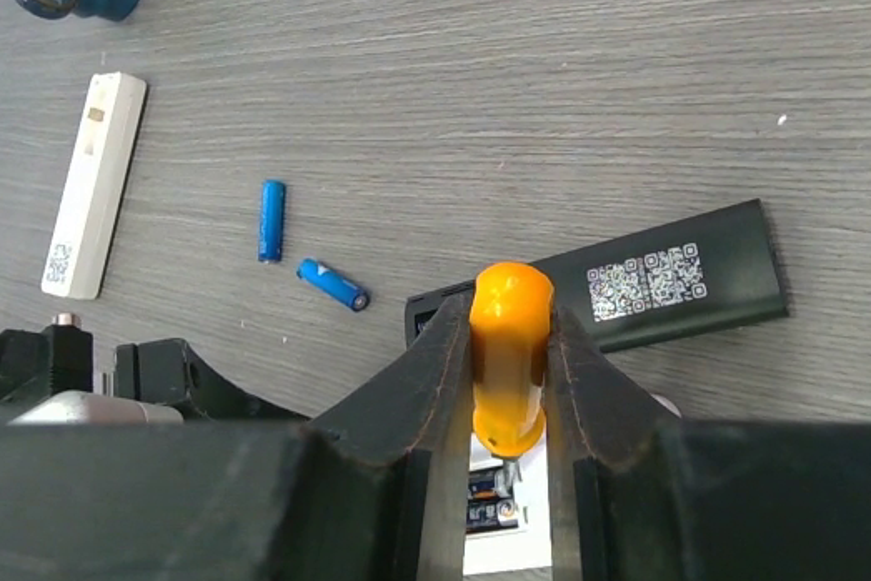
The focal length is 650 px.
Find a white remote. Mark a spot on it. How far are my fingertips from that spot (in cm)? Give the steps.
Where the fingertips would meet: at (509, 317), depth ≈ 14.9 cm
White remote: at (89, 210), depth ≈ 40.8 cm
Ahead = object depth - fingertip depth = 40.8 - 14.9 = 25.9 cm
Right of the fingertips ≈ -27.0 cm
Down from the fingertips ≈ -3.6 cm
Straight-line distance = sqrt(ahead^2 + right^2 + down^2) = sqrt(25.9^2 + (-27.0)^2 + (-3.6)^2) = 37.6 cm
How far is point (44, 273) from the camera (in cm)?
45.9
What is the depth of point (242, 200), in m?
0.362
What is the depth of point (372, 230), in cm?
30.9
